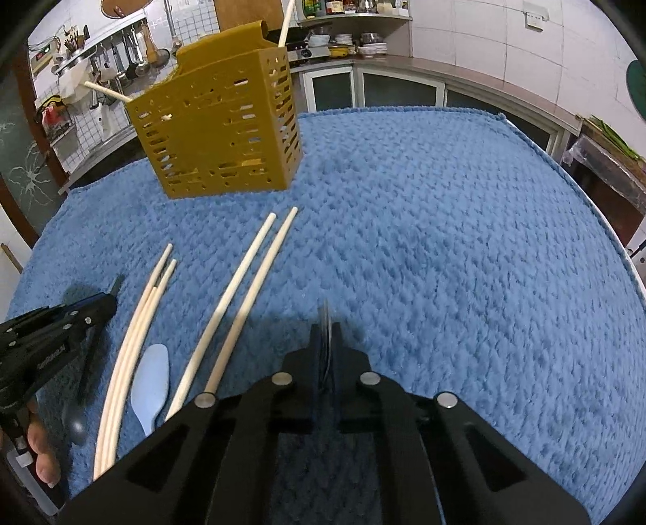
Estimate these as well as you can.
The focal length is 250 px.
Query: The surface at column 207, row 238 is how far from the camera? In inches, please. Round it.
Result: 7 in or so.
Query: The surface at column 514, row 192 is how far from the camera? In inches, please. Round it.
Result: 8 in or so.
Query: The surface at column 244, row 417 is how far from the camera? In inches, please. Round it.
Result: 2 in or so.
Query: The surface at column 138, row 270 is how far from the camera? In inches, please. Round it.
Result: 7 in or so.
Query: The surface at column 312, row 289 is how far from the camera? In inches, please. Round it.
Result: 6 in or so.
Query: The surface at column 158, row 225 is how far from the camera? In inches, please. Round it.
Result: 8 in or so.
